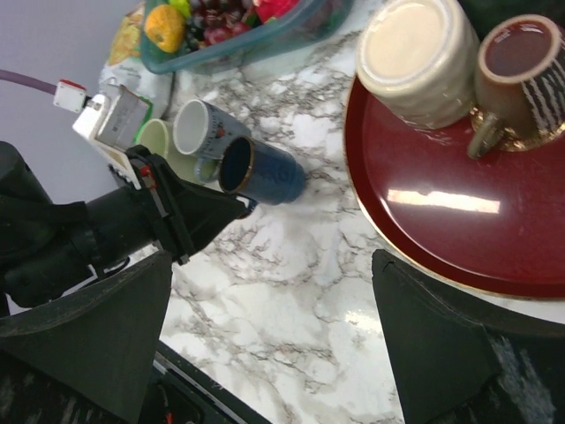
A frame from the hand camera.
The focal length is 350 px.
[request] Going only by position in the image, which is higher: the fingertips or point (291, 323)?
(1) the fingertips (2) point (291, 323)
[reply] (1) the fingertips
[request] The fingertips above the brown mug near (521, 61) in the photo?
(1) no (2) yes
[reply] (1) no
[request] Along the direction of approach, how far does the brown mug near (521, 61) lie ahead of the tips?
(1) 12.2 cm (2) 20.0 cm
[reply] (1) 12.2 cm
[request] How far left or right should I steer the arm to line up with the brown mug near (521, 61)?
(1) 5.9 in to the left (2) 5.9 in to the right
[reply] (2) 5.9 in to the right
